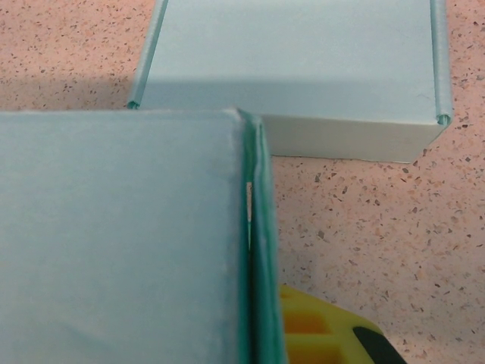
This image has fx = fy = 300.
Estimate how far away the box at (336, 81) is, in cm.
14.4
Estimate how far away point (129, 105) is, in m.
0.153
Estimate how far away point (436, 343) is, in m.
0.137
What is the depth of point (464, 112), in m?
0.168
